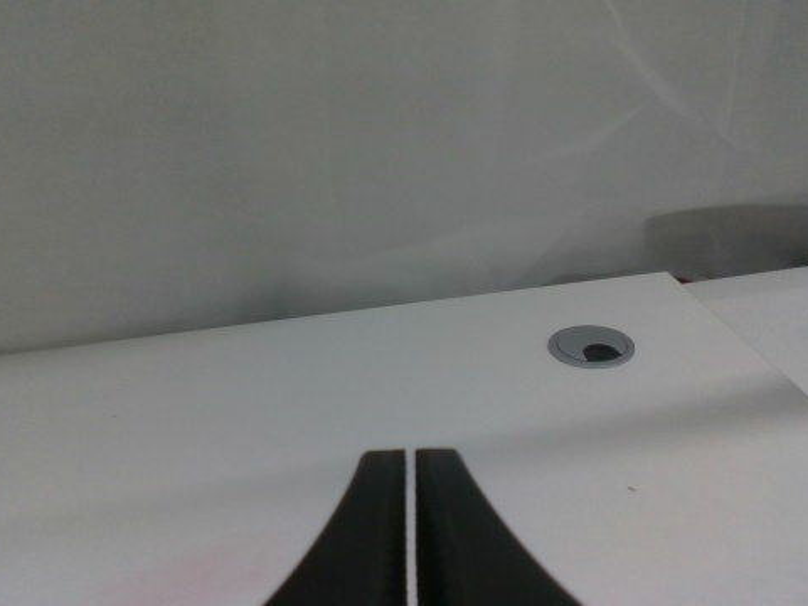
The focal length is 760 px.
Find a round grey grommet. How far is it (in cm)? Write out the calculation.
Position in the image: (584, 345)
Endpoints: (549, 346), (633, 346)
Size in pixels = 633 − 549 = 84 px
Actual size ≈ 5.6 cm
Distance from the camera = focal length × actual size / size in pixels = 760 × 5.6 / 84 = 50.7 cm
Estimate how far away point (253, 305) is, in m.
0.608
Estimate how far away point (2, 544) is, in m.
0.391
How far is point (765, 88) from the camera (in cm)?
63.0
